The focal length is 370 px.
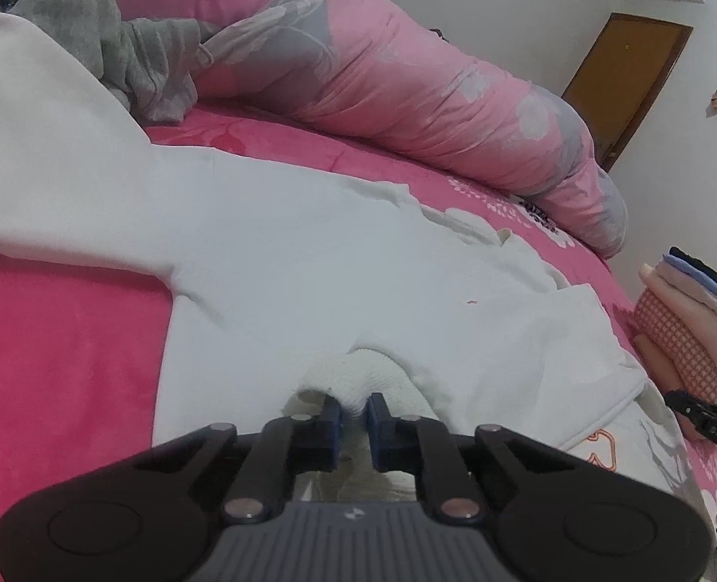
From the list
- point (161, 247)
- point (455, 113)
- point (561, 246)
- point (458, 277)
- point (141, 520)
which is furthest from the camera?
point (561, 246)

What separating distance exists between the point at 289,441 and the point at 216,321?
0.341ft

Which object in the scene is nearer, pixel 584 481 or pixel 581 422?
pixel 584 481

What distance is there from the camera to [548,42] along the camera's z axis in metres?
1.91

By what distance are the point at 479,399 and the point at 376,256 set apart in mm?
139

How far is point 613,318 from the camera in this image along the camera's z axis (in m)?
0.55

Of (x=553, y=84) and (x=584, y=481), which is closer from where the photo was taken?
(x=584, y=481)

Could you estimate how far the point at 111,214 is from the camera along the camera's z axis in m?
0.18

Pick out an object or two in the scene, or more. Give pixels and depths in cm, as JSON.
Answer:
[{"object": "bed", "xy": [54, 372], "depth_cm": 11.5}, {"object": "white sweatshirt", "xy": [300, 254], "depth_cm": 25.3}, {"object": "rolled pink quilt", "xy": [398, 93], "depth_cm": 46.9}]

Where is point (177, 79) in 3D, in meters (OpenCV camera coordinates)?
(-0.198, -0.239, 0.323)

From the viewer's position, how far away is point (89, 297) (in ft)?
0.50

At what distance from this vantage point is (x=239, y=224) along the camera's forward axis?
0.25m

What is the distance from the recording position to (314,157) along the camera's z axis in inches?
16.23

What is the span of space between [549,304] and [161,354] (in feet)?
1.22

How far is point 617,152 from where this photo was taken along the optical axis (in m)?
1.61

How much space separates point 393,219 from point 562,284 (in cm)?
27.1

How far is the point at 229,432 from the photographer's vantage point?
3.46 inches

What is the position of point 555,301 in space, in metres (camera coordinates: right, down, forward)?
(0.228, 0.009, 0.382)
